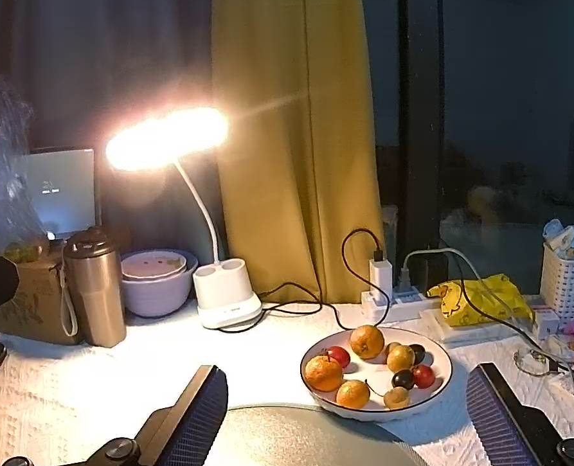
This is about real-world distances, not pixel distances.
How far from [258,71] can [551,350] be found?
561 millimetres

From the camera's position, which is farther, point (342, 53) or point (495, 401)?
point (342, 53)

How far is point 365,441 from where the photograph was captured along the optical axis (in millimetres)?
344

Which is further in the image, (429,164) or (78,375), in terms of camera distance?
(429,164)

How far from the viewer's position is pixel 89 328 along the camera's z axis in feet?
1.74

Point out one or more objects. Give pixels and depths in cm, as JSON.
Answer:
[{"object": "white plate", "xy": [441, 382], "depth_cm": 40.2}]

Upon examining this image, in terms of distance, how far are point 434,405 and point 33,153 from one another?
2.505 feet

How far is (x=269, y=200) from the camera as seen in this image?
0.62m

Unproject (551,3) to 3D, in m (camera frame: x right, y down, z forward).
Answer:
(0.480, -0.460, 0.538)

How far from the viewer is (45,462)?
0.31 m

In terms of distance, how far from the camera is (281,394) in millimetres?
439

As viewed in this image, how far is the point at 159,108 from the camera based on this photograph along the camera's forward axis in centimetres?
63.6

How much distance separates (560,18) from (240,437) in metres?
0.87

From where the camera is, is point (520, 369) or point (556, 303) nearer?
point (520, 369)

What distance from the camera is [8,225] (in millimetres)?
528

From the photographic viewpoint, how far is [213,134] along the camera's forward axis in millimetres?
496

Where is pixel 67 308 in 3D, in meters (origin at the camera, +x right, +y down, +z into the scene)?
(-0.331, 0.104, 0.516)

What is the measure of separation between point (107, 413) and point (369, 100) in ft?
1.73
